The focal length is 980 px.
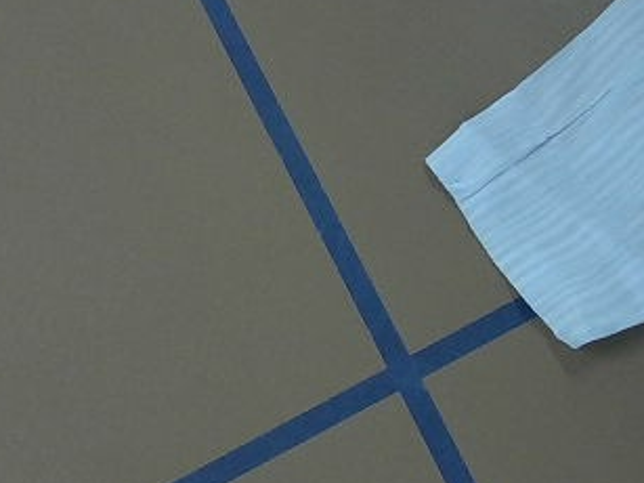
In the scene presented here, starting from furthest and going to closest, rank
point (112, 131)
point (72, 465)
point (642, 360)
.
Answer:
point (112, 131) > point (72, 465) > point (642, 360)

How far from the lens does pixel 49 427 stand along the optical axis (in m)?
0.404

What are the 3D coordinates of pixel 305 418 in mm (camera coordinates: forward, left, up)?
(389, 6, -69)

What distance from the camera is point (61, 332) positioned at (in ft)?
1.349

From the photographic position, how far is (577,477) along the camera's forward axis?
0.369m

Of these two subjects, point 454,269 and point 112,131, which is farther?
point 112,131

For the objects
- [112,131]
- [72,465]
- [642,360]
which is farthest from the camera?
[112,131]

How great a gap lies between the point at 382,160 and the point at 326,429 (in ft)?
0.365

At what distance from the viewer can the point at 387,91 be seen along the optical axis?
1.355 ft

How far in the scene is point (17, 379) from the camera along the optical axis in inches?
16.13

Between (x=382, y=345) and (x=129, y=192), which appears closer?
(x=382, y=345)

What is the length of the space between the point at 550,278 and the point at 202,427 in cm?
14.9

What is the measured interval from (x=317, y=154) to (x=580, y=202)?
0.111 m

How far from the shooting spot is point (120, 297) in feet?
1.348

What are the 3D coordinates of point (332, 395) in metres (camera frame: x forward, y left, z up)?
(0.390, -0.004, -0.061)

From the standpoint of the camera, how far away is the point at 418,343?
389 millimetres

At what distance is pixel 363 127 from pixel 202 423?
5.38 inches

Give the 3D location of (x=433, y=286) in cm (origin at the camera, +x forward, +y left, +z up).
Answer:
(39.3, -4.5, -1.8)

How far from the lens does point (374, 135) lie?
41.0cm

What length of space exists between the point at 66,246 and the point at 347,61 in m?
0.141

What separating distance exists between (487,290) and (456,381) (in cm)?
3.8

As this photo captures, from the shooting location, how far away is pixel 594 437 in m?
0.371

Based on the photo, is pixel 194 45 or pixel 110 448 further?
pixel 194 45
